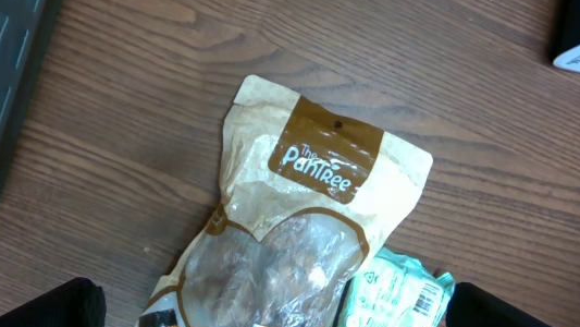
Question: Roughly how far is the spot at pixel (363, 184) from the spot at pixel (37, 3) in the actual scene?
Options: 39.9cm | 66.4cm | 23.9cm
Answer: 23.9cm

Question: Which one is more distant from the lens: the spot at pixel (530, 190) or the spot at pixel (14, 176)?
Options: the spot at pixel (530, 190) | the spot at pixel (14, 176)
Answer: the spot at pixel (530, 190)

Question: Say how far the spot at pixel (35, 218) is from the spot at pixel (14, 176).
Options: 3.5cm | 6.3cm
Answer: 3.5cm

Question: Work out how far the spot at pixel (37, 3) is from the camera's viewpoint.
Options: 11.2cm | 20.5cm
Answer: 20.5cm

